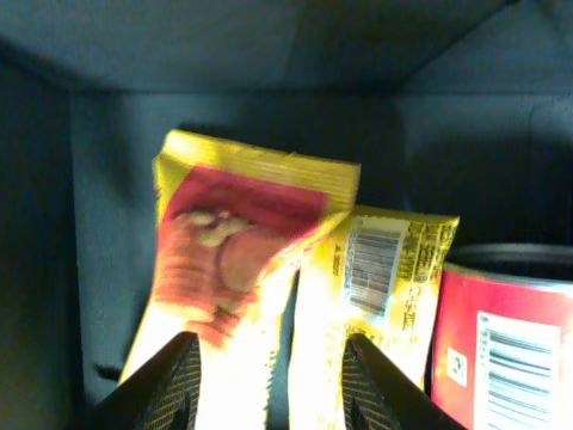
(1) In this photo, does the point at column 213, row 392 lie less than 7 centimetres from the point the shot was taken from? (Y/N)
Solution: N
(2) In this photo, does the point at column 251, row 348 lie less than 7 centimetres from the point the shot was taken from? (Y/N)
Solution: N
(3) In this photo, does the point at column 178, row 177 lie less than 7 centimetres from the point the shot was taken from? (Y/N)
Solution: N
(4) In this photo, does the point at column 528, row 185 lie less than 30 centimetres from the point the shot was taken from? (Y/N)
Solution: Y
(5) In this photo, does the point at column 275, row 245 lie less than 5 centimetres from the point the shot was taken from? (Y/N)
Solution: N
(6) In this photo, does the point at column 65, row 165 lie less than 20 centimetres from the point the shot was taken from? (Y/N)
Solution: Y
